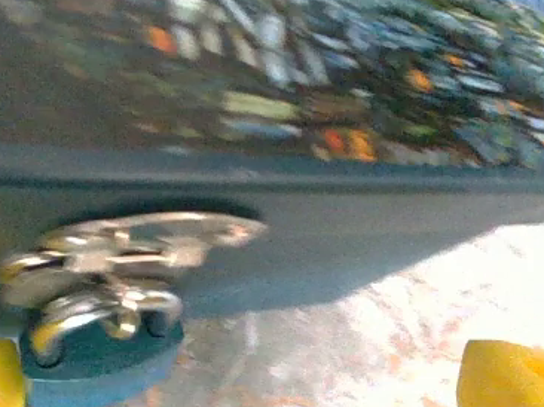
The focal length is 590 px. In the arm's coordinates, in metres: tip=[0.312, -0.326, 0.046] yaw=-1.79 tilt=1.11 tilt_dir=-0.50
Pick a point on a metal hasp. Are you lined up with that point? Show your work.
Metal hasp: pixel (107, 272)
Spot straight below the gripper: (166, 403)
Error right in the image: about -0.030 m
Error up in the image: about 0.004 m
Image right, in the arm's axes = (cos(yaw), sin(yaw)) = (cos(-1.79), sin(-1.79)) = (-0.217, -0.976)
Image up, in the arm's axes = (-sin(yaw), cos(yaw)) = (0.976, -0.217)
Move = error right * image right + error up * image up = -0.030 * (-0.217, -0.976) + 0.004 * (0.976, -0.217) = (0.010, 0.028) m
New position = tip + move = (0.312, -0.326) + (0.010, 0.028) = (0.322, -0.298) m
Length of the move = sqrt(0.010^2 + 0.028^2) = 0.030 m
Lined up (within 0.02 m)? 0.030 >= 0.02, so no
